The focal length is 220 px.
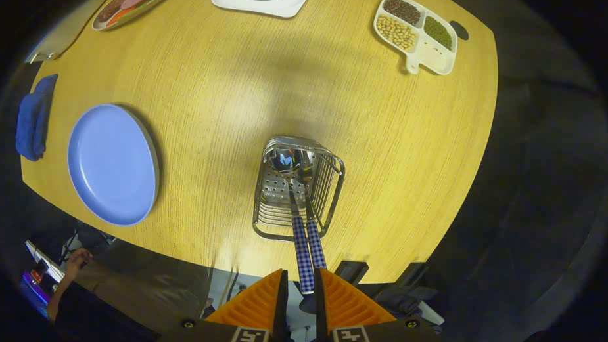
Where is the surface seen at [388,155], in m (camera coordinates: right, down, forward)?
(0.123, -0.028, 0.296)

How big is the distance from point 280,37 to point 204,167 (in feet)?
0.735

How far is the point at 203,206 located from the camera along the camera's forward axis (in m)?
0.285

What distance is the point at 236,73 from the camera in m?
0.238

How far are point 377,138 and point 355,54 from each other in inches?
5.57

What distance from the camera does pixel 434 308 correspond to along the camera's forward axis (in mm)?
528

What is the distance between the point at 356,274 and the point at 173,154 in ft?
1.253

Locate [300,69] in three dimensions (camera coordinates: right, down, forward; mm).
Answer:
(-4, -150, 248)

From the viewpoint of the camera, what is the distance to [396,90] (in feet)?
0.881

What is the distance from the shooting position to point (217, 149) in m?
0.265

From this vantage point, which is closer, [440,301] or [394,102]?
[394,102]

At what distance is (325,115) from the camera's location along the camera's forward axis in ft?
0.884

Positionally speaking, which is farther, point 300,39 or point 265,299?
point 300,39

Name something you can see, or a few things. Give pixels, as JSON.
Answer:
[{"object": "white square mat", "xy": [280, 8]}, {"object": "blue cloth", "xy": [33, 124]}, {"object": "blue plate", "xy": [113, 163]}, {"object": "wire cutlery holder", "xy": [300, 186]}]

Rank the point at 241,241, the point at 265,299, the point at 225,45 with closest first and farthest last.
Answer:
the point at 265,299, the point at 225,45, the point at 241,241

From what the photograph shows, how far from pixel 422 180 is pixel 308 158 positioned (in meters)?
0.196

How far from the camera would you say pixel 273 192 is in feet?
0.930

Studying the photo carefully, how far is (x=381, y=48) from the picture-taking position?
0.812 feet
